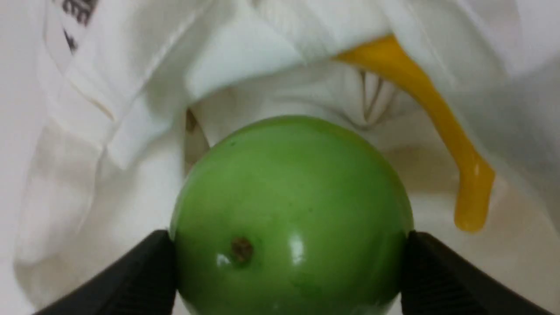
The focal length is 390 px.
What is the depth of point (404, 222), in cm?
11.3
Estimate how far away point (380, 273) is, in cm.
10.3
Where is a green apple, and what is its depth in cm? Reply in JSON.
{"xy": [292, 222], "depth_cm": 9.5}
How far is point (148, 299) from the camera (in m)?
0.096
